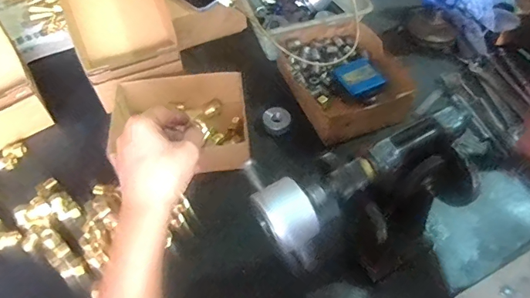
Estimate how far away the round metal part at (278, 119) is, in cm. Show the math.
Edges: (261, 120), (292, 120)
Actual size ≈ 3.9 cm
Size in pixels = 292 − 261 = 31 px
Focal length ≈ 440 px
Depth = focal length × actual size ÷ size in pixels = 440 × 3.9 ÷ 31 = 55.4 cm
